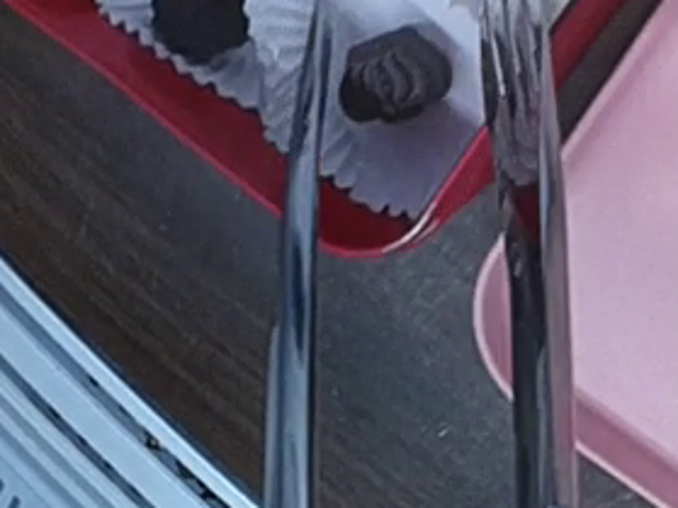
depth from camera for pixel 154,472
Around 30.3 centimeters.
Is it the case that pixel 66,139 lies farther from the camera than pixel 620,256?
Yes.
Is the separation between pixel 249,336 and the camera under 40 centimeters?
Yes.
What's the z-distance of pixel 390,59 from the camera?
Around 20.2 centimeters.
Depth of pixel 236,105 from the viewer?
Around 21.1 centimeters.
